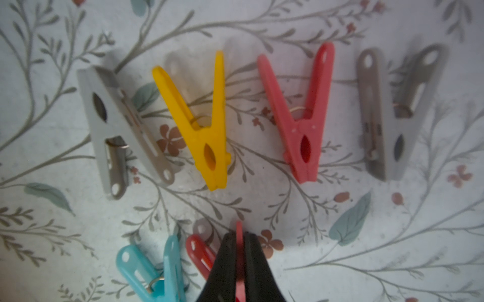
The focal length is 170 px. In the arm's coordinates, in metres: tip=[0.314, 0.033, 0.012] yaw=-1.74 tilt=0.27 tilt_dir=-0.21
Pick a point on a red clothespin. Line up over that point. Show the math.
Red clothespin: at (201, 252)
Going straight down, the gripper lands at: (241, 244)
Error right in the image ≈ -0.023 m
Error up in the image ≈ -0.005 m
Image right, in the arm's axes = (cos(yaw), sin(yaw)) = (cos(-1.74), sin(-1.74)) = (-0.168, -0.986)
Image up, in the arm's axes = (-sin(yaw), cos(yaw)) = (0.986, -0.168)
Move = error right * image right + error up * image up = -0.023 * (-0.168, -0.986) + (-0.005) * (0.986, -0.168) = (-0.001, 0.024) m
Goal = tip + move = (0.314, 0.033) + (-0.001, 0.024) = (0.313, 0.057) m
Distance to move = sqrt((-0.001)^2 + 0.024^2) = 0.024 m
Already lined up (within 0.02 m)? 0.024 >= 0.02, so no
